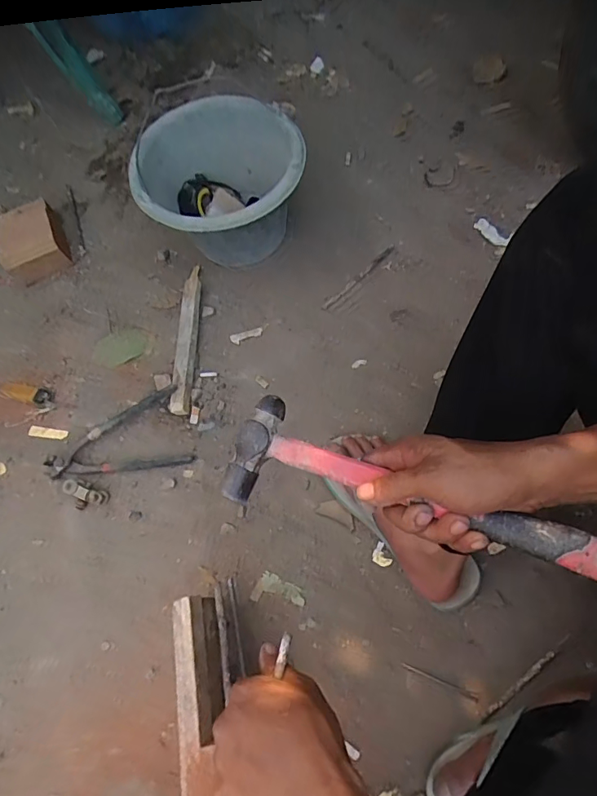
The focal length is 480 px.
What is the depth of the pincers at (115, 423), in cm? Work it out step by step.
Edge pixels: (49, 477), (176, 386)
Physical span ≈ 23.4 cm
Apparent span = √((176 - 49)² + (477 - 386)²) = 156 px
Depth = focal length · physical span / apparent span = 480 · 23.4 / 156 = 72.0 cm
